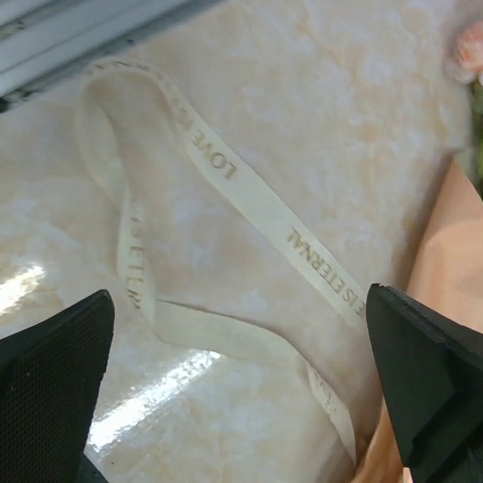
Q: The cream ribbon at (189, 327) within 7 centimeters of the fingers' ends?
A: no
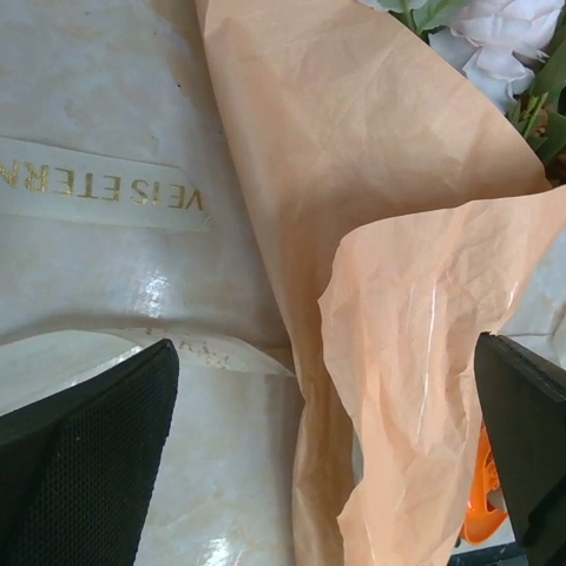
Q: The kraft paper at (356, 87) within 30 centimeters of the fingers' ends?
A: yes
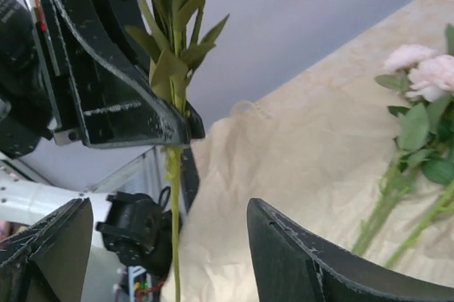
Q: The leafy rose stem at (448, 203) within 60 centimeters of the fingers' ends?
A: yes
